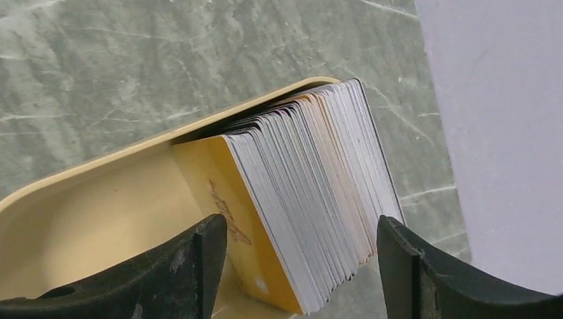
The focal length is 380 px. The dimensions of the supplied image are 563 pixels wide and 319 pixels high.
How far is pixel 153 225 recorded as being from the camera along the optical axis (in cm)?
18.1

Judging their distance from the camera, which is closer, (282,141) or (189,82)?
(282,141)

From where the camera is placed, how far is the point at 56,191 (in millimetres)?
155

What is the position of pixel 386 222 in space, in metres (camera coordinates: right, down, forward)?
(0.037, 0.022, 0.130)

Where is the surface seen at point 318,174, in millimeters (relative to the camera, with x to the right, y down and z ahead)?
(16, 7, 167)

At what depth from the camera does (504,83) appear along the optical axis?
275 millimetres

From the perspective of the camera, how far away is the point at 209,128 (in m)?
0.178

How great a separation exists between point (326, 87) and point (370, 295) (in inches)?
6.55

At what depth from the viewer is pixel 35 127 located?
0.161 metres

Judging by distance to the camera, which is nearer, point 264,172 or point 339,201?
point 264,172

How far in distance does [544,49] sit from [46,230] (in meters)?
0.305

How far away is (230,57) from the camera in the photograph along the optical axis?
0.691ft

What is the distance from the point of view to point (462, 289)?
6.9 cm

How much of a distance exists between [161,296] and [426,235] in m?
0.265

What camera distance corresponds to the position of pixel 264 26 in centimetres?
22.3

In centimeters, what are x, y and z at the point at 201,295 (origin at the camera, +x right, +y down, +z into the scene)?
(-2.5, 4.3, 12.0)

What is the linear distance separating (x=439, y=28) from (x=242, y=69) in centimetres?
18.0

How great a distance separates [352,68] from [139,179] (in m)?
0.158

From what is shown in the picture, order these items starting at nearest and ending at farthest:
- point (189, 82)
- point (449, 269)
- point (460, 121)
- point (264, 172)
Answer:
point (449, 269) < point (264, 172) < point (189, 82) < point (460, 121)

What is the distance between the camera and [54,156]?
0.539 ft

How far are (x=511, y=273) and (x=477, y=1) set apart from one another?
0.769 ft

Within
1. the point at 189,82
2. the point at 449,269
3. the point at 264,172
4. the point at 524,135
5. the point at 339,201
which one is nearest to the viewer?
the point at 449,269
